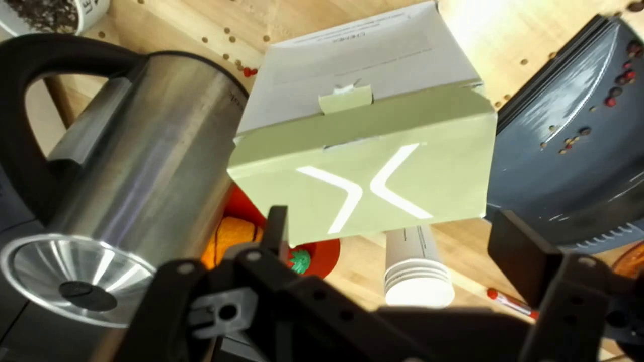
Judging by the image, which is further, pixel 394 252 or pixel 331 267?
pixel 331 267

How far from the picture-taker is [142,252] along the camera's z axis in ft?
0.791

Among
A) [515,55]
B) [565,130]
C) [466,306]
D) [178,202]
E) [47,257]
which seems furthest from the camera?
[466,306]

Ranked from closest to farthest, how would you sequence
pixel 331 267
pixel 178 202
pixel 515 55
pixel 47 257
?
pixel 47 257, pixel 178 202, pixel 515 55, pixel 331 267

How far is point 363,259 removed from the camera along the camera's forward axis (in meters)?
0.585

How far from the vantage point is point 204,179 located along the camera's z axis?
0.315m

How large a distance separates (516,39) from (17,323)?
2.346m

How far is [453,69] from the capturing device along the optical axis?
0.229m

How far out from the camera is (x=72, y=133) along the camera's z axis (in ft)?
0.909

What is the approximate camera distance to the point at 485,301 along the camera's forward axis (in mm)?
669

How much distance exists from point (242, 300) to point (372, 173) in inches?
5.80

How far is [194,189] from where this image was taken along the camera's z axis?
30.2cm

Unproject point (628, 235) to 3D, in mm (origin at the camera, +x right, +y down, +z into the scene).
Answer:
(347, 62, 418)

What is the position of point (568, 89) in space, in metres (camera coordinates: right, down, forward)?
(0.245, -0.091, 0.368)

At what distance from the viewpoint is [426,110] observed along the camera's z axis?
0.695 feet

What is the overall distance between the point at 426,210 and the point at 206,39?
26.2 cm

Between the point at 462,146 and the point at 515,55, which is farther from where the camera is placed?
the point at 515,55

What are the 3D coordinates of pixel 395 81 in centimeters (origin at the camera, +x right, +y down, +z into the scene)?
(4.7, -6.5, 24.0)

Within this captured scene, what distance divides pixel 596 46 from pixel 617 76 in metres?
0.042

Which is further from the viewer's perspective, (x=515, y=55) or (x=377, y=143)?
(x=515, y=55)

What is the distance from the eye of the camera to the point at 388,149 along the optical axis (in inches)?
8.70

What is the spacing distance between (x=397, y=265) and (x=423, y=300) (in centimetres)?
5.3

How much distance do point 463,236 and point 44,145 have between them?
1.793ft
